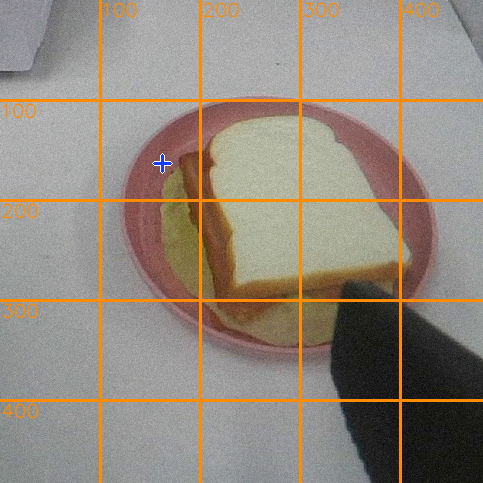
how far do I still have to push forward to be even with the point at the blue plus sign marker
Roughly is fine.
Along where the gripper points, the separation between its tips and the point at the blue plus sign marker is 32 centimetres.
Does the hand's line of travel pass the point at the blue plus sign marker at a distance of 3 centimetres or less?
no
